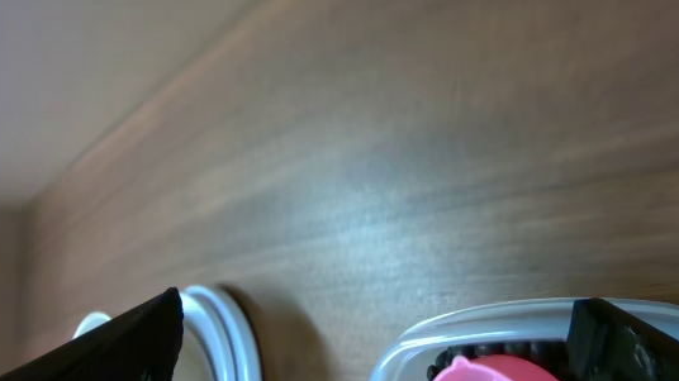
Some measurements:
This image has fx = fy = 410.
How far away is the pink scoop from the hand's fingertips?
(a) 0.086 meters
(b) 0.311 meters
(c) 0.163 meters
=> (a)
